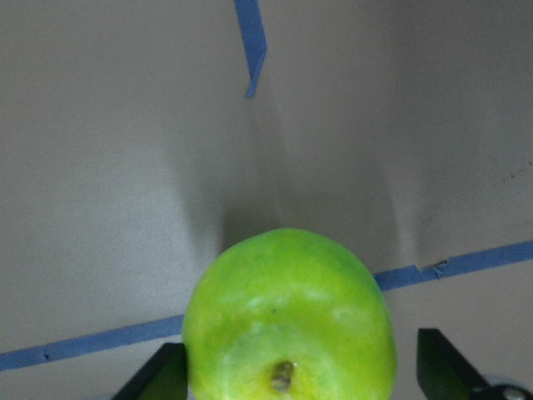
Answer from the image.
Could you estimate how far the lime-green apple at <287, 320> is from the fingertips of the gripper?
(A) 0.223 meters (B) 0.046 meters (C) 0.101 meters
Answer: B
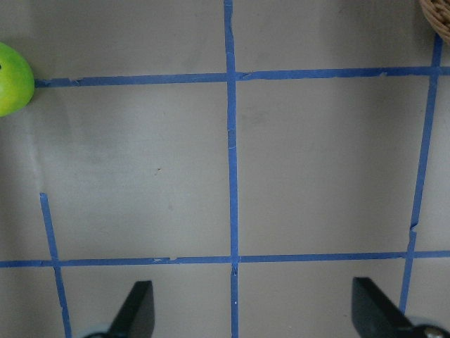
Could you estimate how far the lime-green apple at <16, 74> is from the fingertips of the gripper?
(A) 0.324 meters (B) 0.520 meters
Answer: A
